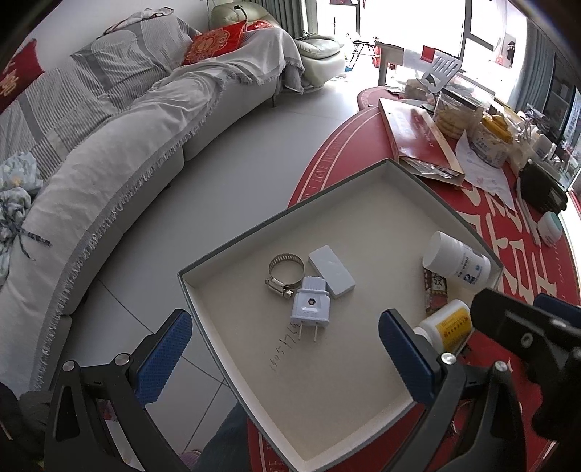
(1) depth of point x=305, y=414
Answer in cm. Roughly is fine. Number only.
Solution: 15
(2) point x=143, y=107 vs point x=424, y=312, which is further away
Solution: point x=143, y=107
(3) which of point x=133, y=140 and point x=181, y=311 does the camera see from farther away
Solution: point x=133, y=140
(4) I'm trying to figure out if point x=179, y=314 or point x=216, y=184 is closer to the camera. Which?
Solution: point x=179, y=314
